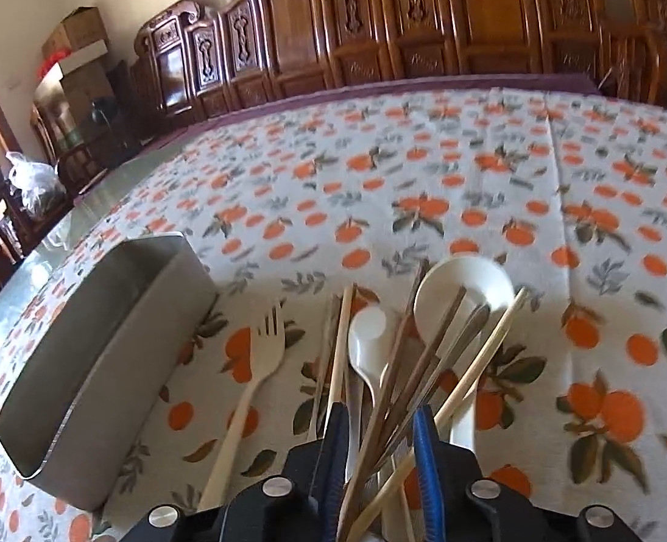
Question: How far apart are the surface at 223,376 and the surface at 307,300 in real space, point to point? No need to be exact. Don't use digits.
Answer: Eight centimetres

Question: camera to the surface at 223,376 distance pls
No need to be exact. Don't use digits.
Answer: Twenty-three centimetres

Question: Can you tell if the surface at 205,311 is more than 49 centimetres away from the camera?
Answer: No

